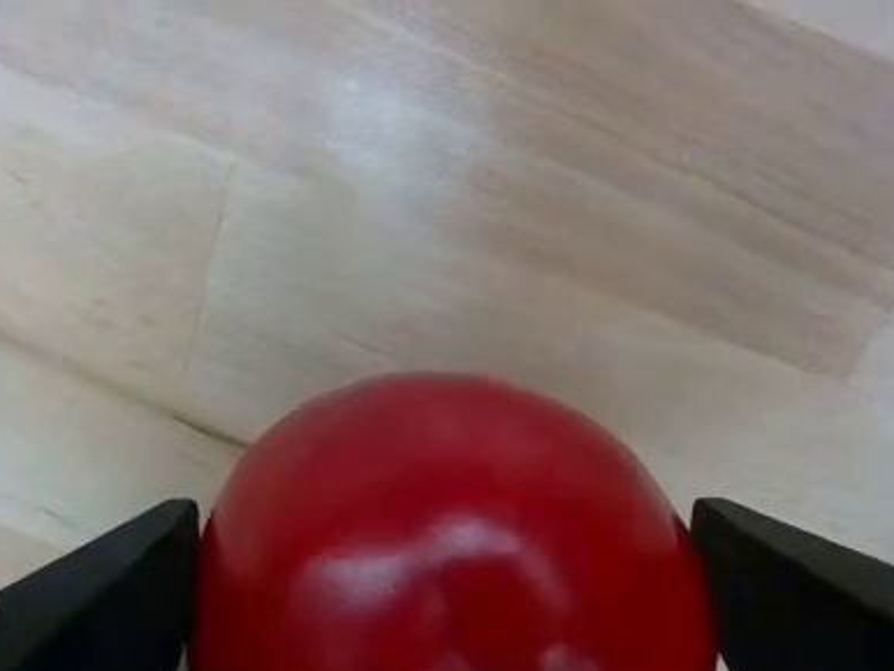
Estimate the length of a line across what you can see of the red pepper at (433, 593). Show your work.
True span ≈ 6.0 cm
Opposite edges: (193, 653), (683, 532)
Span in pixels = √((683 − 193)² + (653 − 532)²) = 505 px
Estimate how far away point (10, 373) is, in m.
0.144
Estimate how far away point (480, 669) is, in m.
0.076
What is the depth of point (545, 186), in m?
0.114
